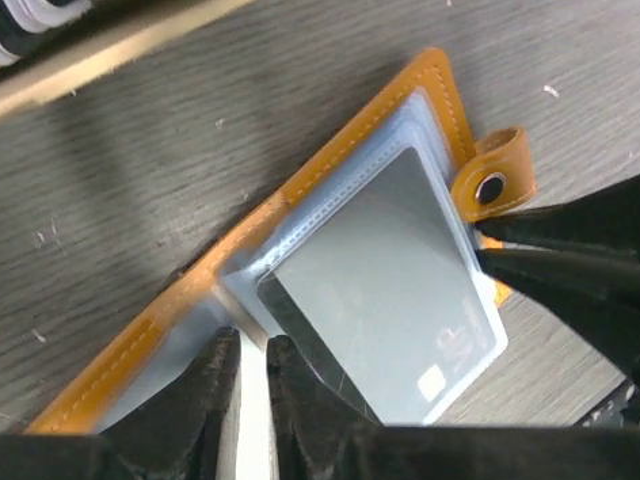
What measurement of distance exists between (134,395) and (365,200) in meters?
0.074

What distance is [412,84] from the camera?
158 millimetres

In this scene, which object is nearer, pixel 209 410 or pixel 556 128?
pixel 209 410

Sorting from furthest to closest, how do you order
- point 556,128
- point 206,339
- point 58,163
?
1. point 556,128
2. point 206,339
3. point 58,163

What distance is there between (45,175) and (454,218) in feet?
0.362

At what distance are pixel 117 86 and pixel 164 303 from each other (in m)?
0.049

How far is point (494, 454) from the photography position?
34mm

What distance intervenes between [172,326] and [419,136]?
79 mm

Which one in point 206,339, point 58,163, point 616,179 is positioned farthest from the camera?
point 616,179

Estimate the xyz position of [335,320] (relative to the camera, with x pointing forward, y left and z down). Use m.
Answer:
(0.155, -0.004, 0.021)

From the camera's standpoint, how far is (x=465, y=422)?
0.237 meters

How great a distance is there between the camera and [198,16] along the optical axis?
3.03 inches

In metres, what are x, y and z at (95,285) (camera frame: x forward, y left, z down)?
(0.123, 0.049, 0.010)

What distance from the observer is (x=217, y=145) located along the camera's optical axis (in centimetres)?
13.4

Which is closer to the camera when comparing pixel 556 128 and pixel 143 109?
pixel 143 109

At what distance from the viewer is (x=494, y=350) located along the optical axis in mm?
201

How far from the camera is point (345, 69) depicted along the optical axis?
151 millimetres

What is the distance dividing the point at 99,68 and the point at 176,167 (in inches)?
2.28

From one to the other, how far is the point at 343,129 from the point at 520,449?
123 millimetres

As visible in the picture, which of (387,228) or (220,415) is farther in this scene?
(387,228)

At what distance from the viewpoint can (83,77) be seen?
0.229ft

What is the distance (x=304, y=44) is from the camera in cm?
14.1

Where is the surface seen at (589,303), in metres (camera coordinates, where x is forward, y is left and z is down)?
(0.137, -0.060, 0.014)
